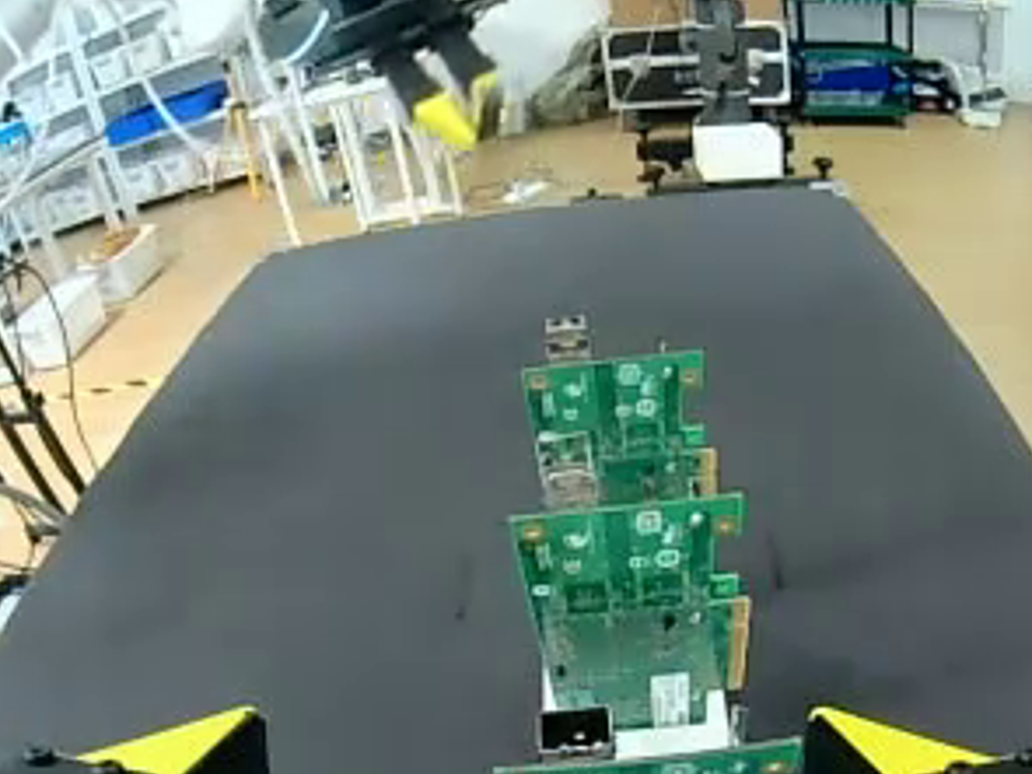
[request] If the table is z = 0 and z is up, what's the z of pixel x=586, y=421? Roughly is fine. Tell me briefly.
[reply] Relative to the table, the height of pixel x=586, y=421 is 12cm.
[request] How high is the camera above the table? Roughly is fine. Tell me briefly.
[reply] The lens's height over the table is 28cm.
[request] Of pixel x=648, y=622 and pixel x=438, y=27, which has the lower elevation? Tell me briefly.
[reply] The one that's lower is pixel x=648, y=622.
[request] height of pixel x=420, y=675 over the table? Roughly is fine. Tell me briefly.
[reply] Relative to the table, the height of pixel x=420, y=675 is 0cm.
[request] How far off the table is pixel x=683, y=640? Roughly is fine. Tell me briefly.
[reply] Relative to the table, the height of pixel x=683, y=640 is 8cm.
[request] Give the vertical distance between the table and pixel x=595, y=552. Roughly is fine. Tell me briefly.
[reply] Pixel x=595, y=552 is 13cm above the table.
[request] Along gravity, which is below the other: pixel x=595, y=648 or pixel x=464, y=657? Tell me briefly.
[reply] Of pixel x=595, y=648 and pixel x=464, y=657, pixel x=464, y=657 is lower.
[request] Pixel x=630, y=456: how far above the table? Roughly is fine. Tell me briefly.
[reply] Measured up from the table, pixel x=630, y=456 is at 10cm.
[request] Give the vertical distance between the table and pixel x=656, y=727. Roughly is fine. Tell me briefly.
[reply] Pixel x=656, y=727 is 3cm above the table.
